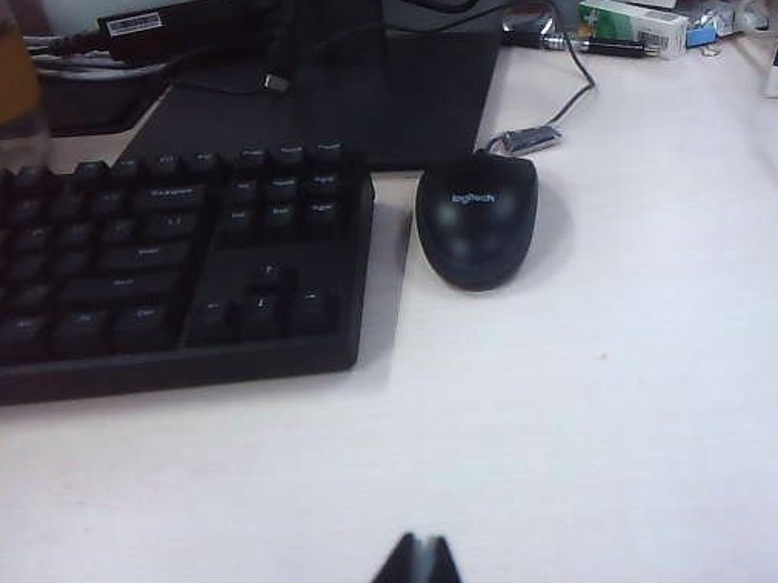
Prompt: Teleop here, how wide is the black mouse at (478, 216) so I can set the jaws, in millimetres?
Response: 57

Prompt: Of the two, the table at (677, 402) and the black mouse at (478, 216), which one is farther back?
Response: black mouse

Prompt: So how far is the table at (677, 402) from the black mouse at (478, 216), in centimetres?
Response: 12.2

